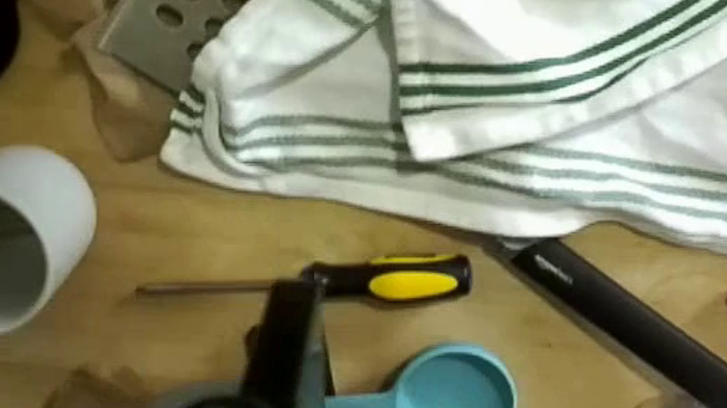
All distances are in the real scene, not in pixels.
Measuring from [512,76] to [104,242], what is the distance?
0.837 feet

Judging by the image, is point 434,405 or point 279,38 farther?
point 434,405

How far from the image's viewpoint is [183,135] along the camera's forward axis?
1.861ft

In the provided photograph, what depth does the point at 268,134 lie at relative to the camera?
0.56 metres

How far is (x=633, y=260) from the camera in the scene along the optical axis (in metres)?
0.59

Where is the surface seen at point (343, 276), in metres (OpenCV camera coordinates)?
(-0.011, 0.041, 0.584)

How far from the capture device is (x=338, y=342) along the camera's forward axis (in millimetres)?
617

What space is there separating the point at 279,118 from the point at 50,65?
13.0cm

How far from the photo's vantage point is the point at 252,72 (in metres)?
0.53

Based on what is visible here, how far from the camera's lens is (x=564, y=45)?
21.20 inches

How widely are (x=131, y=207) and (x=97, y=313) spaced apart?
0.07 m

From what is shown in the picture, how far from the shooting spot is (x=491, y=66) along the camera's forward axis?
0.52 meters

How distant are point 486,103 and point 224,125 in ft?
0.46

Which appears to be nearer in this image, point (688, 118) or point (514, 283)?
point (688, 118)

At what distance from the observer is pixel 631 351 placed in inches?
23.99

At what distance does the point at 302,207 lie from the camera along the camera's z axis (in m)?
0.59

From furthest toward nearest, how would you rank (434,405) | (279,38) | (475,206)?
(434,405) > (475,206) > (279,38)

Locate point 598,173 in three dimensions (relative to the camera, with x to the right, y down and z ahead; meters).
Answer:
(0.128, -0.016, 0.558)

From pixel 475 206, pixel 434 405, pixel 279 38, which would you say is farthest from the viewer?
pixel 434 405

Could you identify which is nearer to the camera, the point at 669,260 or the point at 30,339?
the point at 669,260

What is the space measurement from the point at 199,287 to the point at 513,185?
196 millimetres

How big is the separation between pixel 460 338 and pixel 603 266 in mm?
95

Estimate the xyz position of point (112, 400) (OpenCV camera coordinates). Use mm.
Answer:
(-153, 120, 637)
